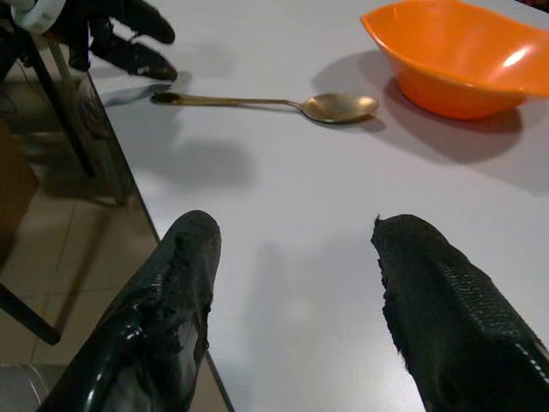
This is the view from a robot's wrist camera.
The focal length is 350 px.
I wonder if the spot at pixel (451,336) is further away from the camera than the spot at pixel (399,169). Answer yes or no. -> No.
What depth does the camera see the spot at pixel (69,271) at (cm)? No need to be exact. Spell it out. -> Ninety-seven centimetres.
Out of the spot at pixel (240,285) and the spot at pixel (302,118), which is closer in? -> The spot at pixel (240,285).
